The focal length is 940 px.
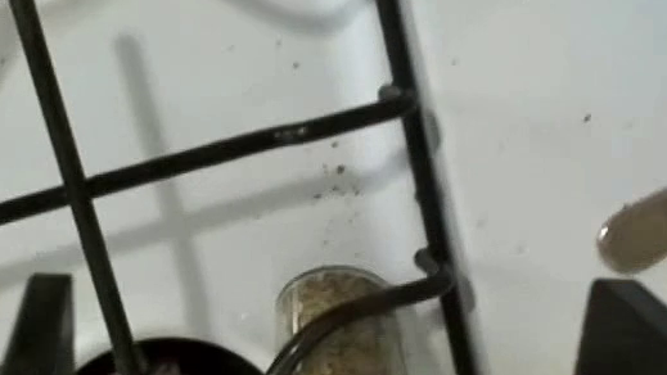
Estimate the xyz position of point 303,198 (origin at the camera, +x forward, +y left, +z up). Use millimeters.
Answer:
(335, 11, -4)

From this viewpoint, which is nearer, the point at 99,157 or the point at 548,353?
the point at 99,157

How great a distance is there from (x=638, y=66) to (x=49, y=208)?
0.200 meters

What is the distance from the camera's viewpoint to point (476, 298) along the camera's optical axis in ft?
1.104

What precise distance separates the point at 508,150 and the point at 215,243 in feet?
0.335

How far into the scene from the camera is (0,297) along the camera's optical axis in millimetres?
310

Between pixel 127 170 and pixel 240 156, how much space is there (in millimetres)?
39

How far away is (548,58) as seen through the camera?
0.328 metres

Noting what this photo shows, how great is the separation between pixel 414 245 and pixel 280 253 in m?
0.046

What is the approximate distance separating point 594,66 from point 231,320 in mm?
147

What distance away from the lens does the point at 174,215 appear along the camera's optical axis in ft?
1.061

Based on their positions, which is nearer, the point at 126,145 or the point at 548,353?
the point at 126,145

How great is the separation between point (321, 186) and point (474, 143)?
0.173ft

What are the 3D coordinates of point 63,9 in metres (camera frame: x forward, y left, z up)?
(0.302, 0.088, 0.059)

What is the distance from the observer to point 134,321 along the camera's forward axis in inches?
12.84

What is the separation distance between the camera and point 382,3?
0.317m

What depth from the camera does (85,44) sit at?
30.6cm

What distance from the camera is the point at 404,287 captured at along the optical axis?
300 millimetres

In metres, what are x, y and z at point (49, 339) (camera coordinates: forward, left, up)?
(0.127, 0.039, -0.021)

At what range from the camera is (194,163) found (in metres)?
0.320
